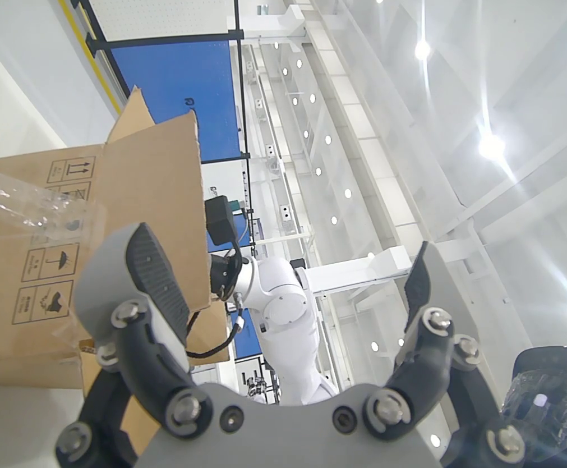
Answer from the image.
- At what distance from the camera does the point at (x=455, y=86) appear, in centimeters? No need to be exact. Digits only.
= 427
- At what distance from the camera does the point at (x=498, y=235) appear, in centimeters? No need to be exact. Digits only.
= 414
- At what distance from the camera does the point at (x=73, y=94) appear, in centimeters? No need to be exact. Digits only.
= 166
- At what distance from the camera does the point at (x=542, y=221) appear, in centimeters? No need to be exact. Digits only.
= 351
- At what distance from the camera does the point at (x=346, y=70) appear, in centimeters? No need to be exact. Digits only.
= 633
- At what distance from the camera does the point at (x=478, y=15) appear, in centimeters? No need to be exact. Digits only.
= 367
